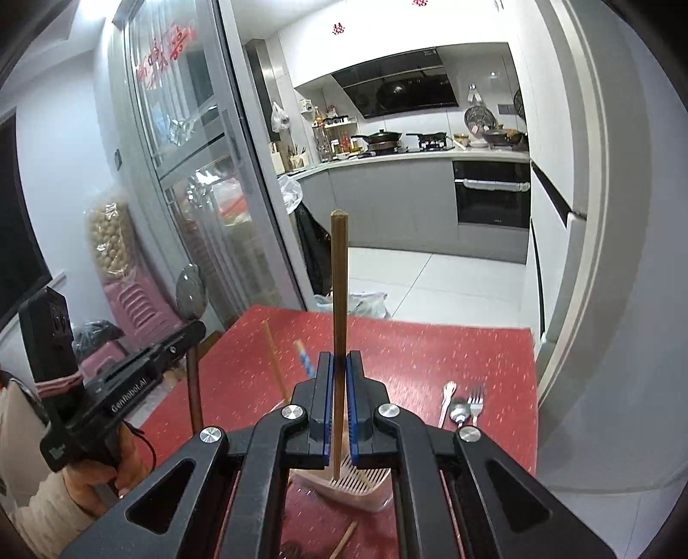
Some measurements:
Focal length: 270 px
Could you estimate how far the spoon at [460, 406] is from the camera? Reply in plain English. If something is missing from the image, reply 'None'. Around 36.3 centimeters.
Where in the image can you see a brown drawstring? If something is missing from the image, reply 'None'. None
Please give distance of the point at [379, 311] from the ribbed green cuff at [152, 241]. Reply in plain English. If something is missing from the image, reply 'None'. None
Not the pixel distance, the real one: how far is the point at [473, 147] from the point at [409, 210]? Reply in plain English. Approximately 75.0 centimeters.
